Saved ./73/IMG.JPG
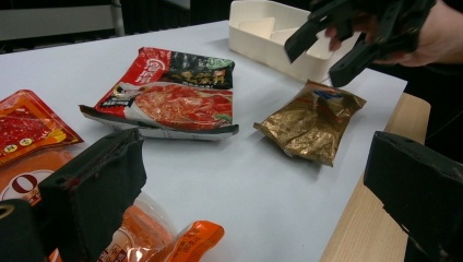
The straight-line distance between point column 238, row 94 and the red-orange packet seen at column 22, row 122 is 10in.
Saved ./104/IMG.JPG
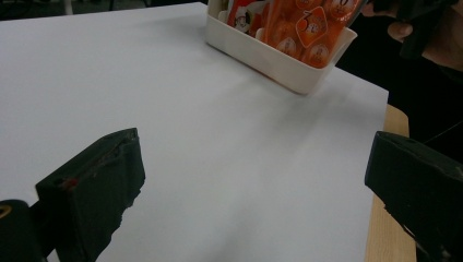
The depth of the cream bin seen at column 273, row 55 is 14in.
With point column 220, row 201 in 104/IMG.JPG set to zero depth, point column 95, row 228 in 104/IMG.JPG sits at -5in.
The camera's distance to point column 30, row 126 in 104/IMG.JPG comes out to 8in.
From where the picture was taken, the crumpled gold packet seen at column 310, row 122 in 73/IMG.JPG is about 11in away.
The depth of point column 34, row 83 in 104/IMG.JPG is 10in.
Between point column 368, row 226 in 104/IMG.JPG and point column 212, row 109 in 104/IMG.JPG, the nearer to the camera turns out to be point column 368, row 226 in 104/IMG.JPG.
